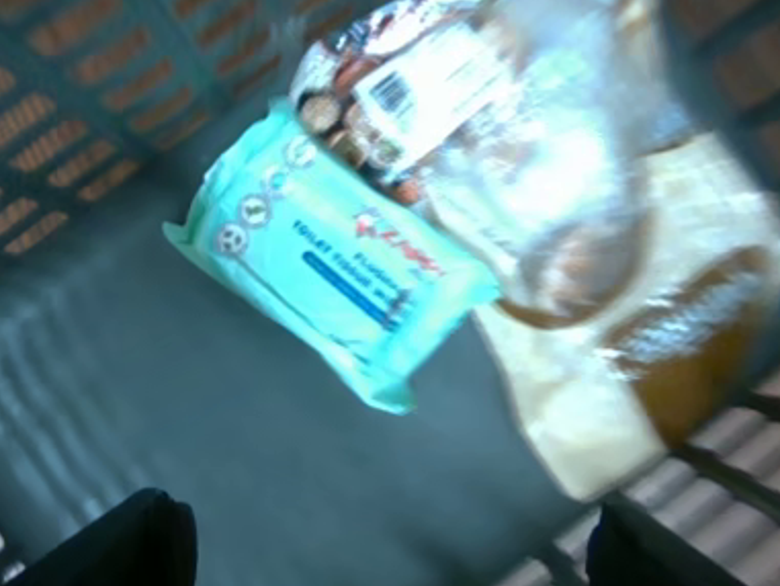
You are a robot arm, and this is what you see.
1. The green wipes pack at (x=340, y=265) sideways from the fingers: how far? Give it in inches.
0.7 to the left
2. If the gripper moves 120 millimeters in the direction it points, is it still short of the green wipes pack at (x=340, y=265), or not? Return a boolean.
true
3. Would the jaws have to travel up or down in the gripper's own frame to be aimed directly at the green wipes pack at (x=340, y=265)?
down
